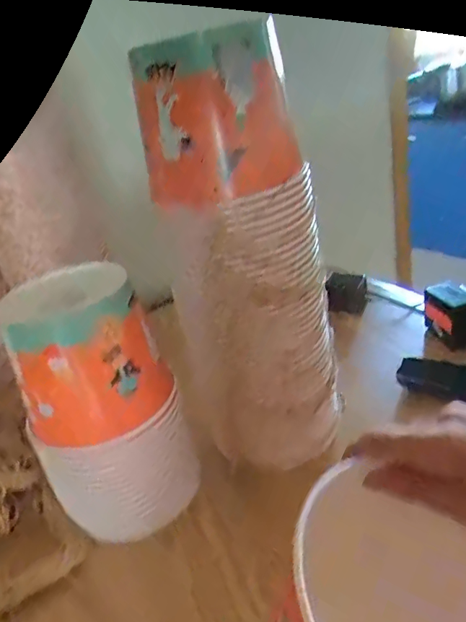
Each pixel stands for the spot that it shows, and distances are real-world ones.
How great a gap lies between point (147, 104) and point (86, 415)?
0.973 feet

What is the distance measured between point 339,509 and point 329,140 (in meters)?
0.599

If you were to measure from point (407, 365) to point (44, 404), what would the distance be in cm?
44.6

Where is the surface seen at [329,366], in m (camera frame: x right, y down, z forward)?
(0.112, 0.065, 0.576)

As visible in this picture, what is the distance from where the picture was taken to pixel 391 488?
324 millimetres

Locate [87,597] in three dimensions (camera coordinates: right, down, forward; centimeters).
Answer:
(-14.0, 27.6, 47.5)

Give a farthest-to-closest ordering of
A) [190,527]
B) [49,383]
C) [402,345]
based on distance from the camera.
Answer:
1. [402,345]
2. [190,527]
3. [49,383]

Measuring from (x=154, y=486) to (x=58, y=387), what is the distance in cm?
17.1

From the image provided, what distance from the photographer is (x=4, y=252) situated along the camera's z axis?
0.725 m

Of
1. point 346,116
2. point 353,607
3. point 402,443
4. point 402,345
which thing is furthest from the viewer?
point 402,345

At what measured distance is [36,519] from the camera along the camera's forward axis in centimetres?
55.8

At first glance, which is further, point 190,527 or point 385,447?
point 190,527

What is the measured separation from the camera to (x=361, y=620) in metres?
0.399

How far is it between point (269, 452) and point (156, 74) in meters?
0.398

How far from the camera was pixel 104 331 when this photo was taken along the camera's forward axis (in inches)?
17.92

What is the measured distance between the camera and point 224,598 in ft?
1.491

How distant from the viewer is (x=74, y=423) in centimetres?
47.9

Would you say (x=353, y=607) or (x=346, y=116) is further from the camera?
(x=346, y=116)

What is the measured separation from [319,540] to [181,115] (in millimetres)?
378

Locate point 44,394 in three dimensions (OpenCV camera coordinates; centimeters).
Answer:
(-17.9, 7.9, 46.9)

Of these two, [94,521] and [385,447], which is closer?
[385,447]

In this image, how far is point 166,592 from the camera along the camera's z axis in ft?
1.531

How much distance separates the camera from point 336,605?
0.407 metres
